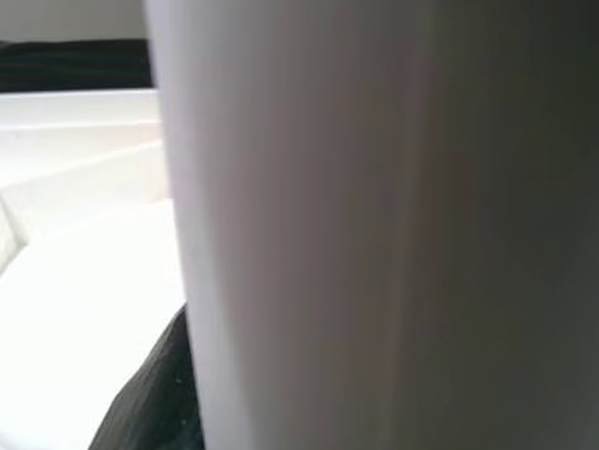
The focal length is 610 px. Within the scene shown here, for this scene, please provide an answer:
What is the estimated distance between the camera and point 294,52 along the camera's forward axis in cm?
5.0

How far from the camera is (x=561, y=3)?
4.3 centimetres

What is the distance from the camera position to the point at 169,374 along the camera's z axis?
7.0 cm

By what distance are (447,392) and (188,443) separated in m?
0.03

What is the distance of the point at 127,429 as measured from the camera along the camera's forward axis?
6.6cm

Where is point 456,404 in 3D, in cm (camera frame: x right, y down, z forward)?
(1.5, 1.7, 5.6)

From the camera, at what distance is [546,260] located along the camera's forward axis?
0.05 m

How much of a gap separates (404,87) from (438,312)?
0.064ft

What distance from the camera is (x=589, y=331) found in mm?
51

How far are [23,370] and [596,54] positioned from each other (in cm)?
23.9

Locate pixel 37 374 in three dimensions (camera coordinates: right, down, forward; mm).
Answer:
(-97, 56, 231)

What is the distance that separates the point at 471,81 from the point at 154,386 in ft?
0.16

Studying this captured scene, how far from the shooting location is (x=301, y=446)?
0.06 m

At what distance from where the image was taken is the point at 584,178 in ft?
0.15

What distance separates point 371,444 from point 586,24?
43 mm

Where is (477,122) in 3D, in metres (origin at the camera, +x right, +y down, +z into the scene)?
(0.014, -0.008, 0.047)

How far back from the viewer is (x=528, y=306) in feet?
0.17

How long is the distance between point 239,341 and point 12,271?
0.880 ft
